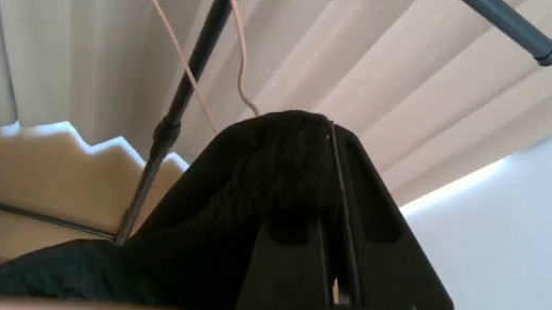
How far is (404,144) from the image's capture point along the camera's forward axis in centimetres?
110.1

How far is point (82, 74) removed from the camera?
1.023m

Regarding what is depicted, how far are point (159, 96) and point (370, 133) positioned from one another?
0.669 metres

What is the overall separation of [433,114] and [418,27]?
1.043ft

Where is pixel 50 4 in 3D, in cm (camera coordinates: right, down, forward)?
(-53.8, -36.0, 83.3)

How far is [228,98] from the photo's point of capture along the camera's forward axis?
1041mm

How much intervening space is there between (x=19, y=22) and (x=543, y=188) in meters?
1.480

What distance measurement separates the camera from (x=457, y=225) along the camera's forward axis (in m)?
1.143

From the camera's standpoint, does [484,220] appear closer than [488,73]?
No

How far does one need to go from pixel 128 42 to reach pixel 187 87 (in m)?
0.602

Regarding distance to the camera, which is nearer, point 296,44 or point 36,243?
point 296,44

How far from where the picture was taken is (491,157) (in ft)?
3.534

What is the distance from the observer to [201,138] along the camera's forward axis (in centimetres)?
124.3

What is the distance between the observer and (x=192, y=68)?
15.22 inches

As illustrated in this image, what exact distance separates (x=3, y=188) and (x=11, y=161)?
96 mm

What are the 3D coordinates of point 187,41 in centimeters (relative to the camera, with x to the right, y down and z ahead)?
(-22.2, -28.9, 87.2)

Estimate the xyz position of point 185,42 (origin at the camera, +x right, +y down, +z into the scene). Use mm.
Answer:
(-227, -285, 870)

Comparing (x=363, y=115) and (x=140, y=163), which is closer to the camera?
(x=363, y=115)

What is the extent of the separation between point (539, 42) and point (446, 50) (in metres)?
0.436

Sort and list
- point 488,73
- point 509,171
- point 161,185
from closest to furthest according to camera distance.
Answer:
point 488,73, point 509,171, point 161,185

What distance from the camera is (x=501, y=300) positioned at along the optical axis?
3.059 feet

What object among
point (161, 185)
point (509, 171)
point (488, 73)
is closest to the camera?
point (488, 73)

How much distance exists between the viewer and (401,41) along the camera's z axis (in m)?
0.779
